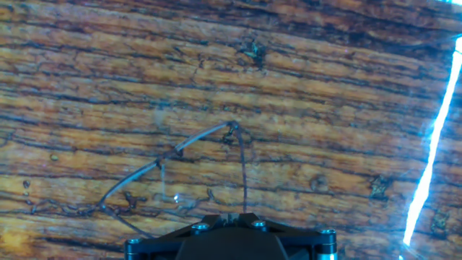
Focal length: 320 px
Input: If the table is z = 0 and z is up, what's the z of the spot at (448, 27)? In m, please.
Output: 0.000 metres
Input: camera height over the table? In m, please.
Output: 0.289 metres
